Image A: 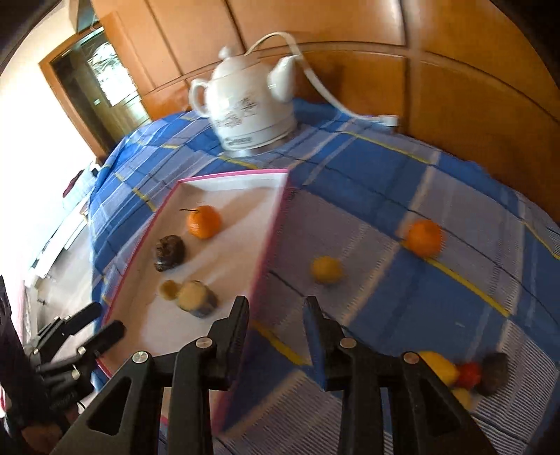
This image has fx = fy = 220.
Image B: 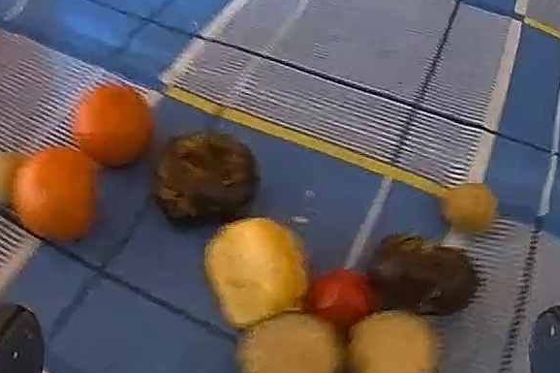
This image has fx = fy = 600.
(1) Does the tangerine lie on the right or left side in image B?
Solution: Left
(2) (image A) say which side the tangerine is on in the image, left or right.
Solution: Right
